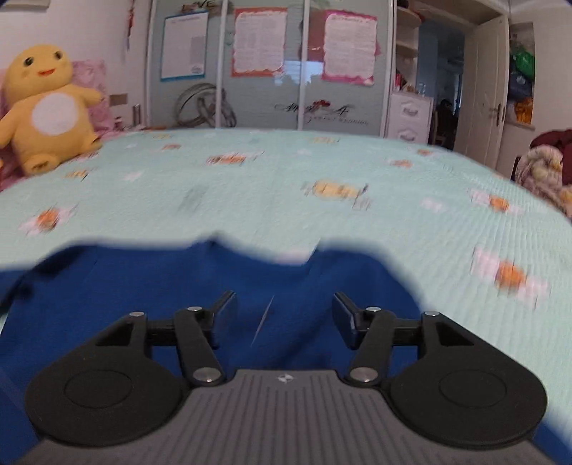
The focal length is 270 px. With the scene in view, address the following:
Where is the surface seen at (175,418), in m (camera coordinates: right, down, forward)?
(-0.022, 0.037, 0.041)

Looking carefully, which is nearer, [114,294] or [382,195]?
[114,294]

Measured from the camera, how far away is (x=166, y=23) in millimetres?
1574

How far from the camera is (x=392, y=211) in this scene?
44.6 cm

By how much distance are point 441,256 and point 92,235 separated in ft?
1.660

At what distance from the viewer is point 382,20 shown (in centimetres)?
152.0

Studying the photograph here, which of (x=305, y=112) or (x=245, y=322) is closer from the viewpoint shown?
(x=245, y=322)

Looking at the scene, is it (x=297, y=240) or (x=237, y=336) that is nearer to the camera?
(x=237, y=336)

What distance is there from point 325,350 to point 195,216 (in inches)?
11.53

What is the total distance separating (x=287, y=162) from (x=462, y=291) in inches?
20.76

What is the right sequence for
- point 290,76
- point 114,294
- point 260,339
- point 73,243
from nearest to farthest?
point 260,339
point 114,294
point 73,243
point 290,76

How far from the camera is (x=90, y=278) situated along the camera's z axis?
0.787ft

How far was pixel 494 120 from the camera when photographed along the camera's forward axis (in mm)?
1725

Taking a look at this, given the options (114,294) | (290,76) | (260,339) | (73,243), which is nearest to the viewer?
(260,339)

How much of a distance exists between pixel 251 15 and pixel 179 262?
2.208m

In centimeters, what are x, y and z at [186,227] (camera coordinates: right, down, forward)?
(-14.3, -0.8, 35.9)

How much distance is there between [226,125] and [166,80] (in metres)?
0.703

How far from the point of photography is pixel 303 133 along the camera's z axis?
3.769 ft

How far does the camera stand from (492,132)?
180.1 centimetres

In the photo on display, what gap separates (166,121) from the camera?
6.616 feet

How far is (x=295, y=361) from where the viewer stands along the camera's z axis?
0.544 feet

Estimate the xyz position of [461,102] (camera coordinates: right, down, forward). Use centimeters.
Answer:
(203.6, -152.7, 235.5)

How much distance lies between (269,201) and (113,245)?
0.852ft
